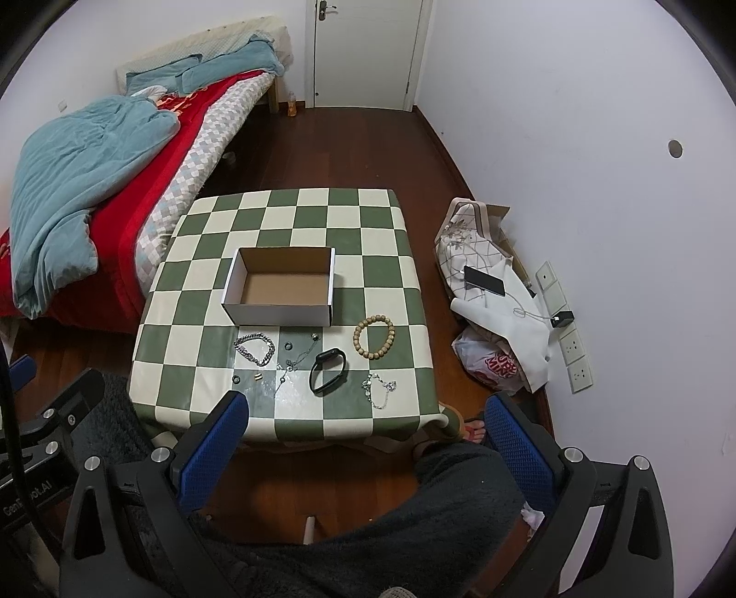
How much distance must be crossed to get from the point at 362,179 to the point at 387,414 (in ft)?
4.405

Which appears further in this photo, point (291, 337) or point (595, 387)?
point (595, 387)

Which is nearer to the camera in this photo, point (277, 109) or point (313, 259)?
point (313, 259)

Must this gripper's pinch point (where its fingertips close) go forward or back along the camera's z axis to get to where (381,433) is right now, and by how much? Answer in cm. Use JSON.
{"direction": "forward", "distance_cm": 29.4}

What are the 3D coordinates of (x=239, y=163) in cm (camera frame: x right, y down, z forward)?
(-78.4, -92.6, 146.0)

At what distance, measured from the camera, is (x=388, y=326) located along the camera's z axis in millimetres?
496

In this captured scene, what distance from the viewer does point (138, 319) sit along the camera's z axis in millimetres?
620

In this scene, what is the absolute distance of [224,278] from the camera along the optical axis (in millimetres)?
518

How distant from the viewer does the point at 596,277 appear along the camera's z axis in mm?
610

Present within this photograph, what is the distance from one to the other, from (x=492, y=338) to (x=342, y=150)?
57.53 inches

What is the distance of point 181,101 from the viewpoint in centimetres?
107.7

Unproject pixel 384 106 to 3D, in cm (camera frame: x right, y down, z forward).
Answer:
(16.3, -181.5, 200.7)

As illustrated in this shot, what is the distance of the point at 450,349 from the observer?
0.984 meters

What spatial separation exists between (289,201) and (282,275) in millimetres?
235

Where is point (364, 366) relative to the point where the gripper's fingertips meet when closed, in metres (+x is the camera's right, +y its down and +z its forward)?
(-0.004, 0.051, 0.330)

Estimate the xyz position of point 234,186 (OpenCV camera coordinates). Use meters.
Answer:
(-0.729, -0.695, 1.338)

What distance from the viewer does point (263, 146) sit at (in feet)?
5.149

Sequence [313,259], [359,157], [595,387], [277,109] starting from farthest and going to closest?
[277,109], [359,157], [595,387], [313,259]

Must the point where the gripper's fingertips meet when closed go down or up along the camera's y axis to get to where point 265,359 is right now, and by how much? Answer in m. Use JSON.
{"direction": "down", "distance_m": 0.041}

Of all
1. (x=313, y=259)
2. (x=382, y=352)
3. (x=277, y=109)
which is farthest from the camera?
(x=277, y=109)

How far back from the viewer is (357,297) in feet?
1.715

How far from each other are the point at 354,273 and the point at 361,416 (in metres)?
0.271

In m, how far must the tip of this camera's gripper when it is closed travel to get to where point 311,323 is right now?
0.361

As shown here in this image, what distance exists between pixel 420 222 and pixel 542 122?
75.0 centimetres

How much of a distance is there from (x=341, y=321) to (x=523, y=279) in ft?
2.500

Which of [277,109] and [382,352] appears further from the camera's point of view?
[277,109]

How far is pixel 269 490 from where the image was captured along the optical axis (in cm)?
68.4
